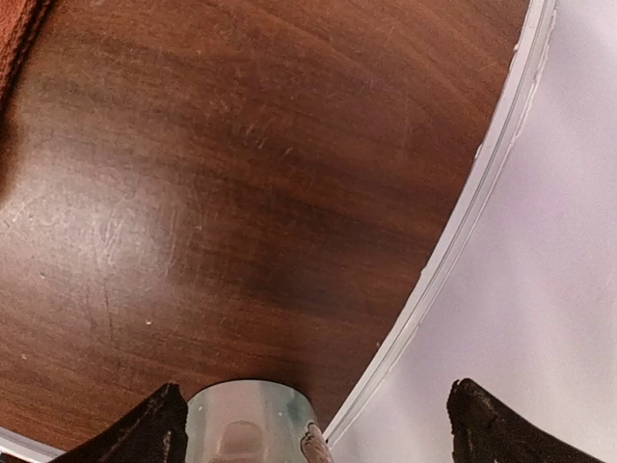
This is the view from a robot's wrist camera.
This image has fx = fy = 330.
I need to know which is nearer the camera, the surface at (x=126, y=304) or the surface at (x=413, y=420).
The surface at (x=126, y=304).
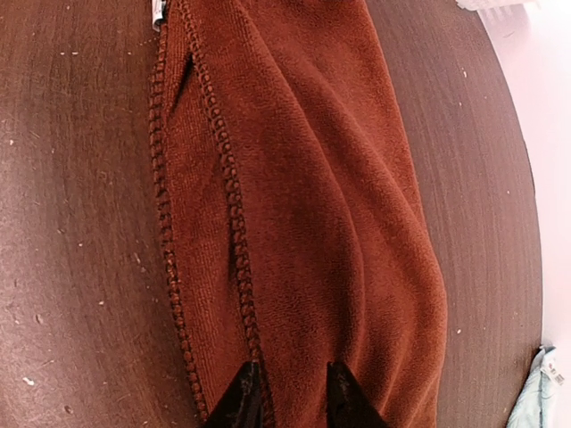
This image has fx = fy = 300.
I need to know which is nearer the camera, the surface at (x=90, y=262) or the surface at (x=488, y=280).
The surface at (x=90, y=262).
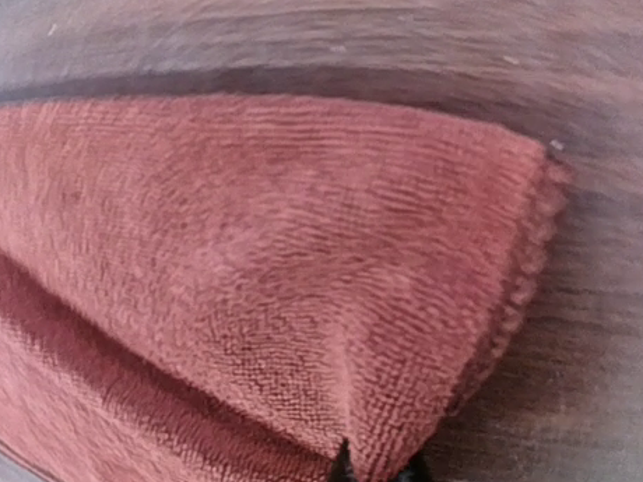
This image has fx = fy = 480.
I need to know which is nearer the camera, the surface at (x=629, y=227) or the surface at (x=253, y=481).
The surface at (x=629, y=227).
